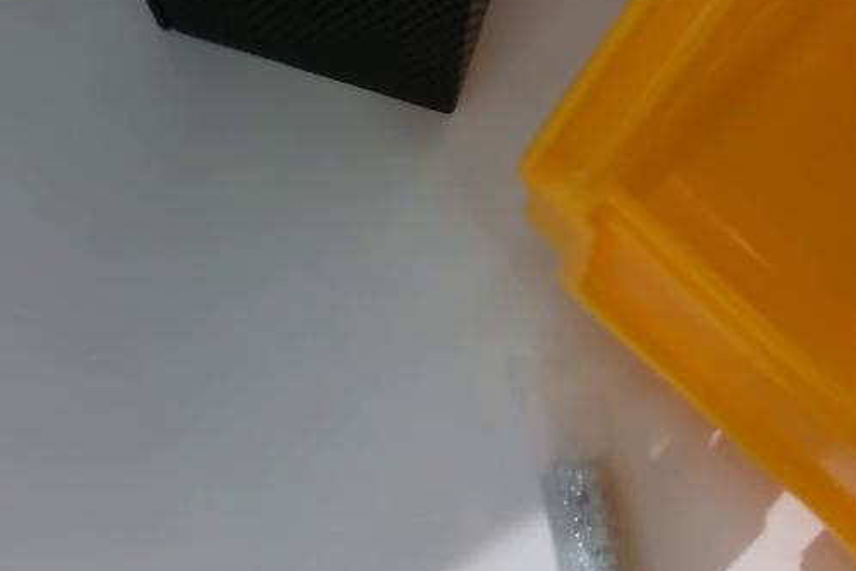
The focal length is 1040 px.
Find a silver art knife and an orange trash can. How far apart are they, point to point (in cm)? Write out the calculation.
Silver art knife: pixel (595, 556), depth: about 20.4 cm
Orange trash can: pixel (741, 217), depth: about 22.8 cm
Gap in the image plane: about 7.6 cm
Depth gap = 22.8 - 20.4 = 2.4 cm
Distance = sqrt(gap in the image plane^2 + depth gap^2) = sqrt(7.6^2 + 2.4^2) = 8.0 cm
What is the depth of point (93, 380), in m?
0.22
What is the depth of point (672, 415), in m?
0.22
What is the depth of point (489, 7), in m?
0.24
